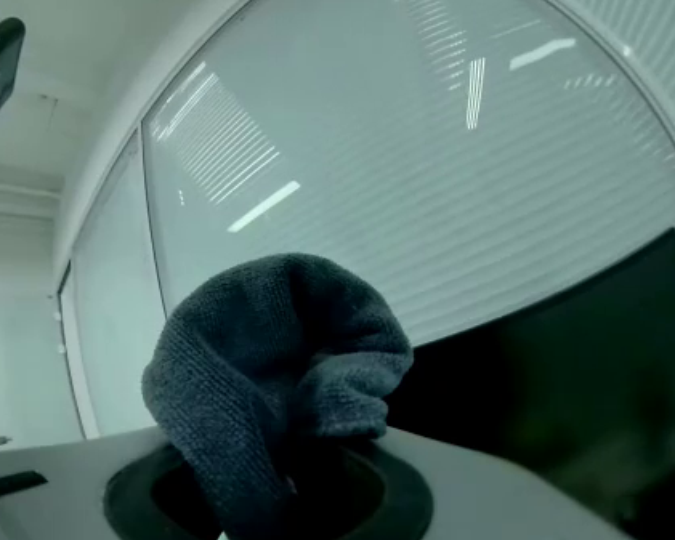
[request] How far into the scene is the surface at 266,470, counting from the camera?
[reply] 6.0 centimeters
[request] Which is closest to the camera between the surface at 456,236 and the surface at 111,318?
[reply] the surface at 456,236
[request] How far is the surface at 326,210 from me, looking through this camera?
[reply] 46.4 centimeters
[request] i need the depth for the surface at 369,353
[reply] 9.5 centimeters
